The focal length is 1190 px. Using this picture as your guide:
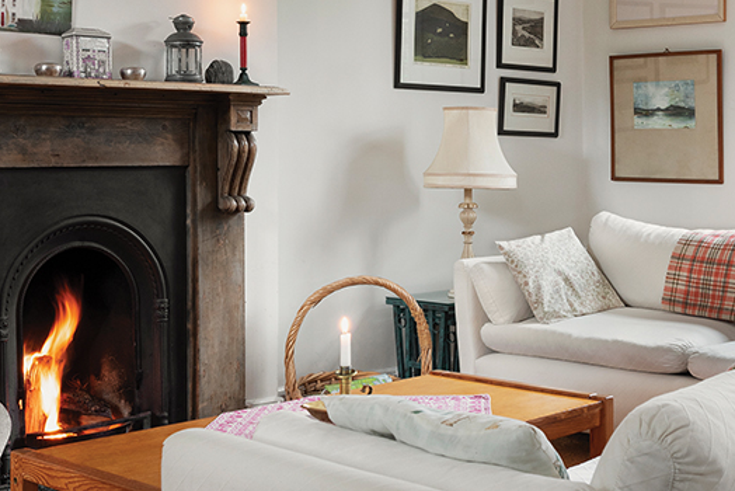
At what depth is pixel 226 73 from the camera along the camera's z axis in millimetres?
4251

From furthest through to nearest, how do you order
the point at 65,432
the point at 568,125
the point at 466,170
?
the point at 568,125 → the point at 466,170 → the point at 65,432

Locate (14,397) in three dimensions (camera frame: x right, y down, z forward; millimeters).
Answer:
(-1129, 491, 3891)

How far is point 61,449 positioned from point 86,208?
1.38 m

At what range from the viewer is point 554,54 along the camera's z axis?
5995 millimetres

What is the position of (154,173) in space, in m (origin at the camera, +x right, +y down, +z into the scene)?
(-0.74, -0.25, 4.25)

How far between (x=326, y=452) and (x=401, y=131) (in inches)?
141

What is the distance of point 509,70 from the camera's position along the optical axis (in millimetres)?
5795

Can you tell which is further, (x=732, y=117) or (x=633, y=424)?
(x=732, y=117)

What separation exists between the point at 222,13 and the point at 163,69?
33cm

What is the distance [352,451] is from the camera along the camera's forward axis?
181 cm

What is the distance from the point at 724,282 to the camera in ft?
14.9

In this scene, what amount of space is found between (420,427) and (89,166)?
2.53 metres

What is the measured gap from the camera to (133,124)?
4.14 metres

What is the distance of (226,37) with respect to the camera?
444 cm

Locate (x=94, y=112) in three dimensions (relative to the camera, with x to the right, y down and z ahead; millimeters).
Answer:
(-893, -433, 4026)

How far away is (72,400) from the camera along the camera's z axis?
4.29m

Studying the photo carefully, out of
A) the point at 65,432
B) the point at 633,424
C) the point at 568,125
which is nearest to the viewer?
the point at 633,424

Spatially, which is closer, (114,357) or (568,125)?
(114,357)

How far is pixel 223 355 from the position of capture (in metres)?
4.33

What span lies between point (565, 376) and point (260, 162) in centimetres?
141

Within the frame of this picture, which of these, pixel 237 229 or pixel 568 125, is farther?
pixel 568 125

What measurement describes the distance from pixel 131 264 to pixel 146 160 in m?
0.37
